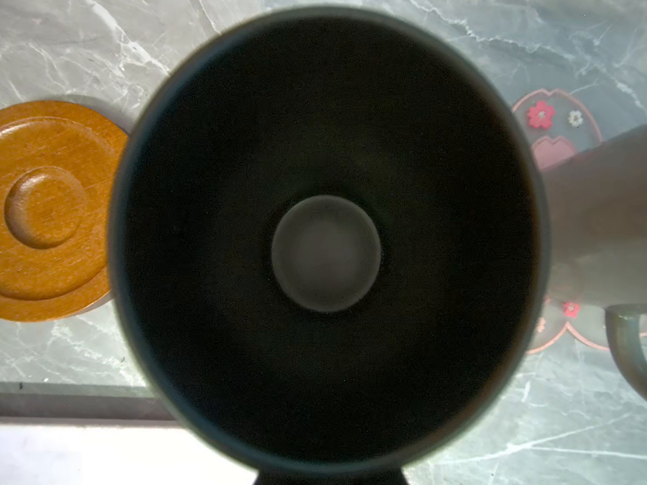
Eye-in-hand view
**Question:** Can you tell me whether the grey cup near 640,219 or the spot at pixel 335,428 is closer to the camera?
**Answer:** The spot at pixel 335,428 is nearer the lens.

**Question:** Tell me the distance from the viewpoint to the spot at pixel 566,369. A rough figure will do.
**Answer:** I'd say 167 mm.

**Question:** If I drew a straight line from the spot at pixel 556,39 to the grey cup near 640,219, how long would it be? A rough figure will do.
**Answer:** About 151 mm, straight-line.

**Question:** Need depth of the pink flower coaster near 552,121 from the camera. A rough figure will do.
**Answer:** The depth is 176 mm.

